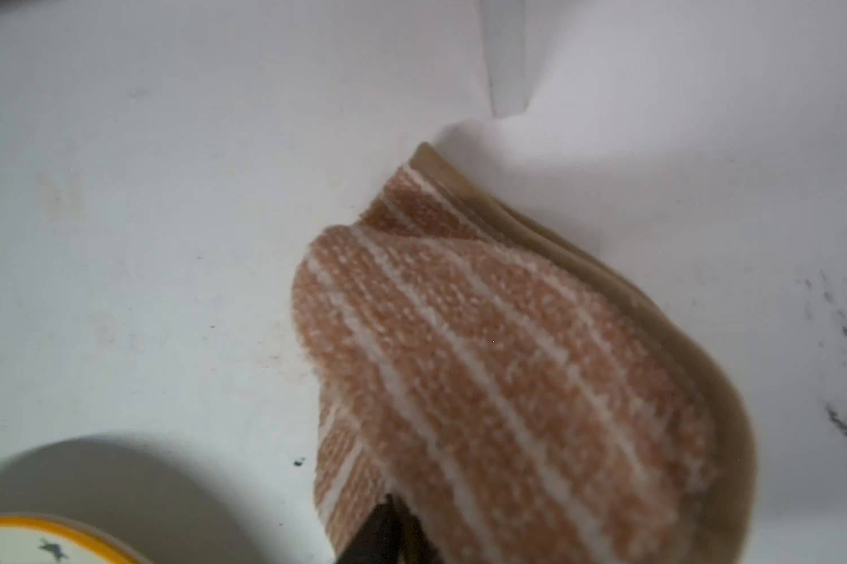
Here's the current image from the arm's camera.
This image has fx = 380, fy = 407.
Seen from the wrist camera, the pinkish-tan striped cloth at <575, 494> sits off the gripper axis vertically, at 2.1 centimetres up.
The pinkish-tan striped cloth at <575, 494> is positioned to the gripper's right.
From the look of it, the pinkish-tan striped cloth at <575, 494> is 7.8 centimetres from the camera.
